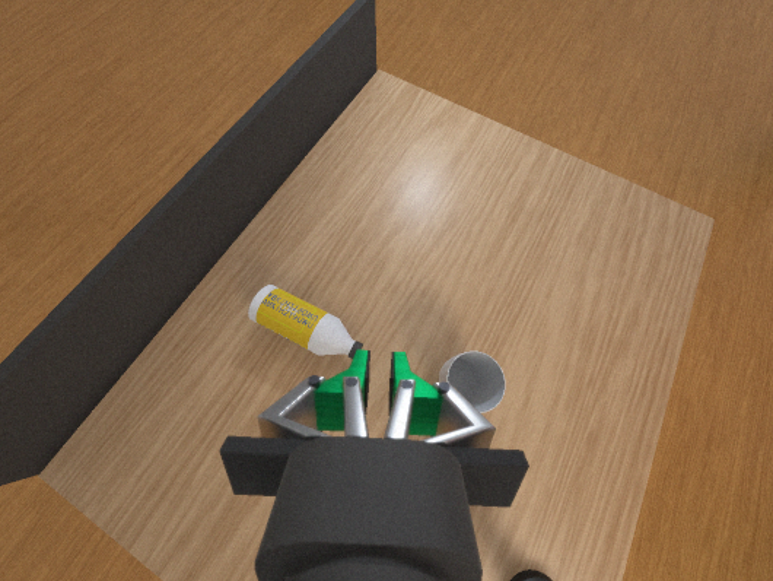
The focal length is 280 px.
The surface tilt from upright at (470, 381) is 89 deg.
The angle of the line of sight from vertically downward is 16 deg.
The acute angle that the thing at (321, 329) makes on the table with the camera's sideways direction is 26 deg.
